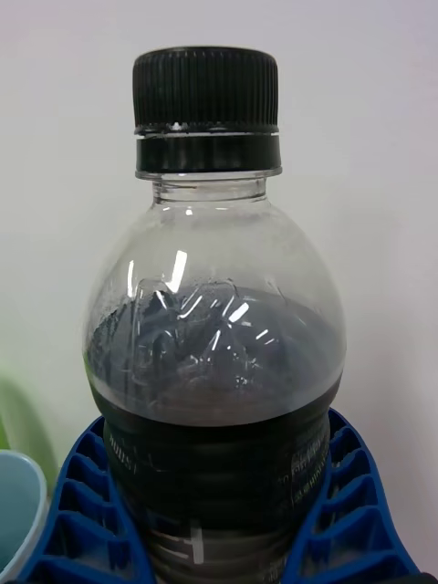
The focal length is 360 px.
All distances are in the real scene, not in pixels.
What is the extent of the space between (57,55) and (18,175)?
0.355 feet

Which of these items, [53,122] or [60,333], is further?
[60,333]

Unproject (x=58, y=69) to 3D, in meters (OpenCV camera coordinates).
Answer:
(-0.110, -0.159, 0.250)

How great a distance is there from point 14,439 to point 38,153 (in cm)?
38.3

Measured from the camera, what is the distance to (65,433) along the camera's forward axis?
1.401 feet

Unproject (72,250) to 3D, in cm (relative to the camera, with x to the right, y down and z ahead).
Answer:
(-12.1, -3.8, 30.5)

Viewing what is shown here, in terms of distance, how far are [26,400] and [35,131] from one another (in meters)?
0.325

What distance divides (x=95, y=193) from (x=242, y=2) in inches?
6.07

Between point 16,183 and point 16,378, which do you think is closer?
point 16,183

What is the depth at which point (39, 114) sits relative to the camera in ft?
0.893

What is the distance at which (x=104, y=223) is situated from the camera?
0.900 ft

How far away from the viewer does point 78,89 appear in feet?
0.808

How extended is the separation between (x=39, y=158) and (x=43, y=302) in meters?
0.141

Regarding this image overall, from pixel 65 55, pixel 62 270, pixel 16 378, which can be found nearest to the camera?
pixel 65 55

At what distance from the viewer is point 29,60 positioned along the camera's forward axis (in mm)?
261

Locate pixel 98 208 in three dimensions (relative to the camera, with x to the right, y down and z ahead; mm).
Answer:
(-89, -66, 272)

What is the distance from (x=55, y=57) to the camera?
9.80 inches

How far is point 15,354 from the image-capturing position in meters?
0.428

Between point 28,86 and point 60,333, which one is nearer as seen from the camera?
point 28,86

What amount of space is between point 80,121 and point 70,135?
0.015 m

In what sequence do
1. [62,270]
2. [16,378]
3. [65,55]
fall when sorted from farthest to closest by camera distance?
[16,378] → [62,270] → [65,55]

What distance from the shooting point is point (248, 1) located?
0.641ft

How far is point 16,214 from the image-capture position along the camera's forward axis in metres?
0.329
